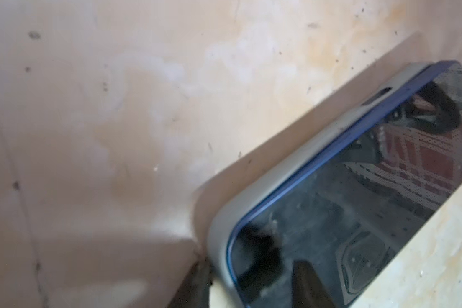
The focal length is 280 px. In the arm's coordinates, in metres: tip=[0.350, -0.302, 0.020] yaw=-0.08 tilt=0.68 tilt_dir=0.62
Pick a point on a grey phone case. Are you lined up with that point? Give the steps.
Grey phone case: at (299, 160)
Going straight down, the gripper lands at: (248, 280)
Offset right in the image ≈ 0.023 m
Offset up in the image ≈ 0.035 m
Image right, in the arm's axes = (cos(yaw), sin(yaw)) = (cos(-0.08), sin(-0.08)) = (0.997, -0.080)
Image up, in the arm's axes = (-sin(yaw), cos(yaw)) = (0.080, 0.997)
Move = offset right · image right + offset up · image up = 0.023 · (0.997, -0.080) + 0.035 · (0.080, 0.997) = (0.026, 0.033) m
New position = tip + move = (0.350, -0.302) + (0.026, 0.033) = (0.376, -0.269) m
Distance to move = √(0.026² + 0.033²) = 0.042 m
Lined up (within 0.02 m)? 0.042 ≥ 0.02, so no
